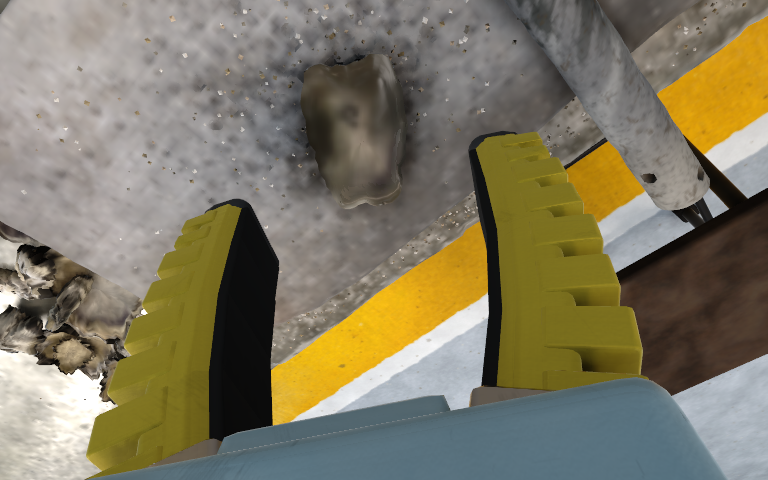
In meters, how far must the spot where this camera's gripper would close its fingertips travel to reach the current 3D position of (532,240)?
0.06

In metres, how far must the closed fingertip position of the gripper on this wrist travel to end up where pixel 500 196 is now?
0.05

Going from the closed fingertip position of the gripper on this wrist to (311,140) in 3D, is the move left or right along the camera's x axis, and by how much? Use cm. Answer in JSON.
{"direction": "left", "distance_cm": 2.6}

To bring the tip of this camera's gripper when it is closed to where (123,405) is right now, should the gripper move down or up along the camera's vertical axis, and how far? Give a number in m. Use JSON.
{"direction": "down", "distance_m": 0.037}

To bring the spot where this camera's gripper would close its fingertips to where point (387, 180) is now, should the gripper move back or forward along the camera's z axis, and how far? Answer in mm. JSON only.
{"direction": "forward", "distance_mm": 64}

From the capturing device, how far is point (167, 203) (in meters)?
0.22

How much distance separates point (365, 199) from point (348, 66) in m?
0.06

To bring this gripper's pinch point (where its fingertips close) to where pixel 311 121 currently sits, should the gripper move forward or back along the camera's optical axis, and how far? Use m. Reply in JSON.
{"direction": "forward", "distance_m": 0.049}

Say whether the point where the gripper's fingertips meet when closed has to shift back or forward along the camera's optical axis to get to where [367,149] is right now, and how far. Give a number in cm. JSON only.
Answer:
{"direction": "forward", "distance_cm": 6.1}

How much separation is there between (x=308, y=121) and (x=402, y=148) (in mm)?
41

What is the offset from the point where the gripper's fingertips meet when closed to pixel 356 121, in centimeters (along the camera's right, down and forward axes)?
(-0.7, -4.3, 5.4)

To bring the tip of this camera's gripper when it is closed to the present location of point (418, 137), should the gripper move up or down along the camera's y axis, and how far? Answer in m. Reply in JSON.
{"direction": "up", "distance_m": 0.039}

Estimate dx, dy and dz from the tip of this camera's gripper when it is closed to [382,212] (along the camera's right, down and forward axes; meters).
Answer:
(0.005, -0.006, 0.085)

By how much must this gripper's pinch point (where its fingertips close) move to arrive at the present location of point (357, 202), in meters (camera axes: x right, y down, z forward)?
(-0.007, -0.009, 0.064)

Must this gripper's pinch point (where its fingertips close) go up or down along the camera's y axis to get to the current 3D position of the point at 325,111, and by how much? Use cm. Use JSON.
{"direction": "up", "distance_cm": 4.6}

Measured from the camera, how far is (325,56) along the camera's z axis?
0.598 ft

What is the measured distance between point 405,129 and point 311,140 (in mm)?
41

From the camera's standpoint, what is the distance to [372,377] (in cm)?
102.1

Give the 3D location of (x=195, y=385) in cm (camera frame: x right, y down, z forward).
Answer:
(-3.4, 2.6, 8.0)

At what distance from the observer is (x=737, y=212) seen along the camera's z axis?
0.42 metres
